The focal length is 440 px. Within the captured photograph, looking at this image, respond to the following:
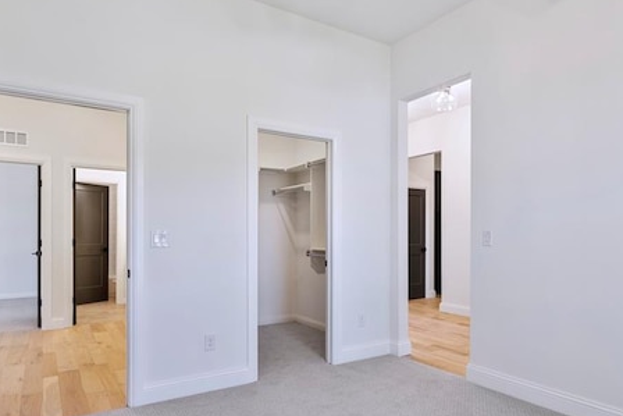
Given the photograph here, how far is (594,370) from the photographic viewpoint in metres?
2.53

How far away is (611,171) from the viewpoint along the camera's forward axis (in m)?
2.50

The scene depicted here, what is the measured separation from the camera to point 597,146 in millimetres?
2581

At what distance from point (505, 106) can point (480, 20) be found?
2.52 ft

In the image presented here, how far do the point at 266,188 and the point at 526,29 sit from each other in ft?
11.8

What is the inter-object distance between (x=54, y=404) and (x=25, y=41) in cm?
238

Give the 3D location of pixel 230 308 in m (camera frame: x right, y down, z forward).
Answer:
(-0.61, 0.77, 3.49)

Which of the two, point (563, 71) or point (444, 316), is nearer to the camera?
point (563, 71)

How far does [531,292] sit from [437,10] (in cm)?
242

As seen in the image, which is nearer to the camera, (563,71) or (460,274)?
(563,71)

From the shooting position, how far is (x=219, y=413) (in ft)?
9.61

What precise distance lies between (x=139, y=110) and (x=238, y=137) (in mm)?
708

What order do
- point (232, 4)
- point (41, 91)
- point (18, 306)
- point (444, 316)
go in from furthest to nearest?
point (18, 306) → point (444, 316) → point (232, 4) → point (41, 91)

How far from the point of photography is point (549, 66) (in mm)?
2878

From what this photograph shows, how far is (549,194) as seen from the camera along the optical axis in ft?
9.31

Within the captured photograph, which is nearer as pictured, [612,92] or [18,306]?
[612,92]

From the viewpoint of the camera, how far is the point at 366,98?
13.9ft

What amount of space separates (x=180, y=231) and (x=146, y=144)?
2.14ft

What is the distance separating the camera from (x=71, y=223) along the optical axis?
5.78 meters

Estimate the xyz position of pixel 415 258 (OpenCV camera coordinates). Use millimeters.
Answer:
(1770, 851, 7340)

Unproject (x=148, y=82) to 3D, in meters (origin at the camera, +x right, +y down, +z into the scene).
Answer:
(-1.12, -0.87, 3.28)

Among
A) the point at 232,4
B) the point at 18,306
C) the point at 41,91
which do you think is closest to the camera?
the point at 41,91

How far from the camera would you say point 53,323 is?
5668 mm
